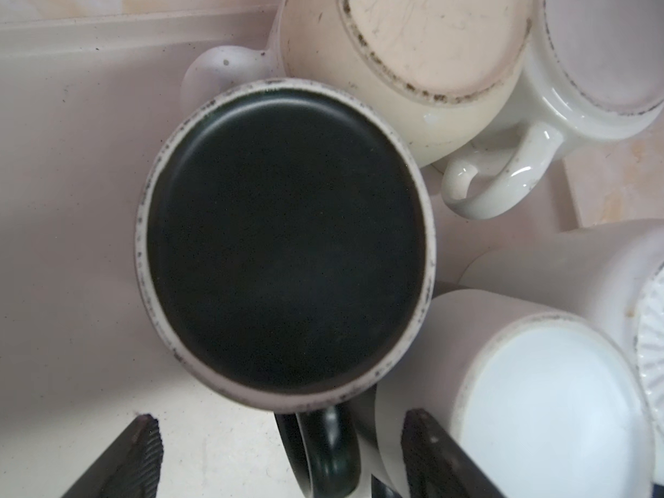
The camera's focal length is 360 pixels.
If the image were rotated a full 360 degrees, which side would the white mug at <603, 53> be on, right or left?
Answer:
right
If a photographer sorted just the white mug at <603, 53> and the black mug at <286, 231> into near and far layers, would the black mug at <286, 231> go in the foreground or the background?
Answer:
the foreground
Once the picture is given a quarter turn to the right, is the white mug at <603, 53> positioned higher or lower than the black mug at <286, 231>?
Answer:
lower
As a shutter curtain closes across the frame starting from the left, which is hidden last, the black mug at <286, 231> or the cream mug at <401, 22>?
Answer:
the cream mug
